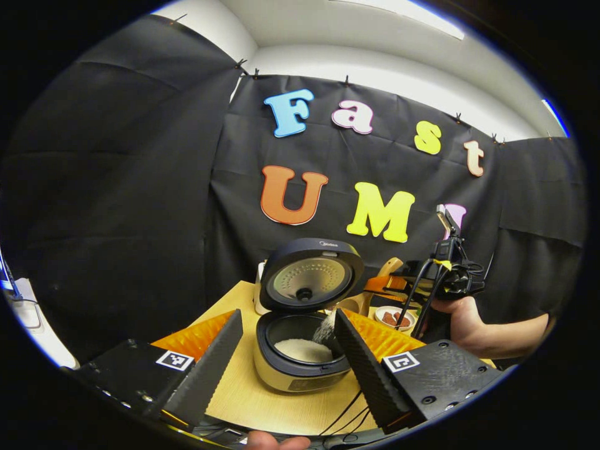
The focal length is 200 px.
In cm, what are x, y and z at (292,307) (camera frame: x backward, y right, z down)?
(-46.2, -1.8, 23.4)

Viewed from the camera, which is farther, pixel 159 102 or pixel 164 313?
pixel 164 313

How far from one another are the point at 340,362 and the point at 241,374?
9.29 inches

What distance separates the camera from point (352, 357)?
93 mm

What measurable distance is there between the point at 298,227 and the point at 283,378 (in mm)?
762

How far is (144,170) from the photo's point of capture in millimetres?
593

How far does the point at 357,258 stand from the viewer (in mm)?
391

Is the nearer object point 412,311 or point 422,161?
point 412,311

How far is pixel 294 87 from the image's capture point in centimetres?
89.7

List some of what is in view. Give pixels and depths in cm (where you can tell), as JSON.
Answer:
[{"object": "wooden table", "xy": [266, 406]}, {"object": "small plate", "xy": [394, 317], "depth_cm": 72.8}, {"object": "rice cooker", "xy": [301, 356], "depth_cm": 39.6}, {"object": "wooden spoon", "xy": [363, 300]}]

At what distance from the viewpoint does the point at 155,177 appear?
0.647 m

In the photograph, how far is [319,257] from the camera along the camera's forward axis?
384mm

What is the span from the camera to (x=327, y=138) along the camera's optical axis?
933 mm

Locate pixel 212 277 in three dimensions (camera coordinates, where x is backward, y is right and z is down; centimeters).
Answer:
(-98.4, -47.6, 32.2)

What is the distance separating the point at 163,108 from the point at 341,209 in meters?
1.001

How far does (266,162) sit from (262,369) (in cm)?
95.5

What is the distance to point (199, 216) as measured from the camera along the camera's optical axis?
2.930 feet

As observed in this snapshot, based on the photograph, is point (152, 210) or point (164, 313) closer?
point (152, 210)
